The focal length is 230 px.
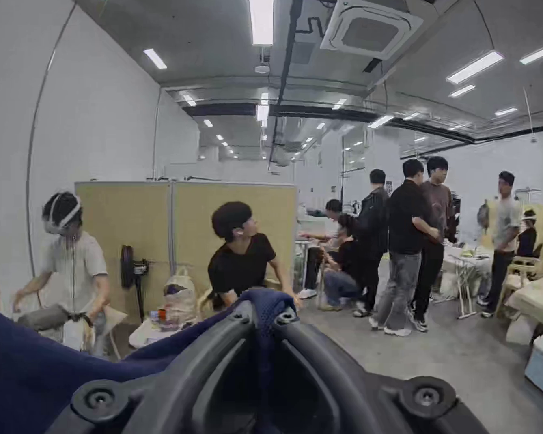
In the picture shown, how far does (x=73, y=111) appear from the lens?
1456 millimetres

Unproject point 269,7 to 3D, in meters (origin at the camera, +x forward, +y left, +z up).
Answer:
(1.868, -0.010, 2.337)

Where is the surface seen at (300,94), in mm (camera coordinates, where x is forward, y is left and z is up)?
(6471, -931, 3774)

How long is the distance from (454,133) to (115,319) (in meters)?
10.119

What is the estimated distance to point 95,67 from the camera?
5.211 ft

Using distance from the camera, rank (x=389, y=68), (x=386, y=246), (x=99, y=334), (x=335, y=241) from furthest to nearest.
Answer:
(x=389, y=68) → (x=335, y=241) → (x=386, y=246) → (x=99, y=334)

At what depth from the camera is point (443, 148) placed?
7.276 meters

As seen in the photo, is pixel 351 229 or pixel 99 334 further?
pixel 351 229

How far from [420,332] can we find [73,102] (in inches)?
162.34

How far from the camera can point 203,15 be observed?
3.600 m

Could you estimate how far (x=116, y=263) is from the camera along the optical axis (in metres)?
1.676

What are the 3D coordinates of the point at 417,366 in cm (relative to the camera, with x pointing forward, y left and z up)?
(144.0, -124.1, -127.1)

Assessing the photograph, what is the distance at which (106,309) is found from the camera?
4.176 feet

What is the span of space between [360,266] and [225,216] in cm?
188.5

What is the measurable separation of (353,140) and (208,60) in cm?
524.7

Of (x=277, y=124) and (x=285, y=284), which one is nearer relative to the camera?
(x=285, y=284)

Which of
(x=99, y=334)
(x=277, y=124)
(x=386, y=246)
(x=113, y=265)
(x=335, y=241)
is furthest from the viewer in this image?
(x=277, y=124)

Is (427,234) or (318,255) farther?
(318,255)

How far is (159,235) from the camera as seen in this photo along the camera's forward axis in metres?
1.746

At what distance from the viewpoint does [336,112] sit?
613.6 centimetres

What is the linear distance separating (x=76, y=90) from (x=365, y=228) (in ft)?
10.692

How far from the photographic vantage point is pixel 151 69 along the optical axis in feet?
18.539

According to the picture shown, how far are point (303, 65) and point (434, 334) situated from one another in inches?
286.35
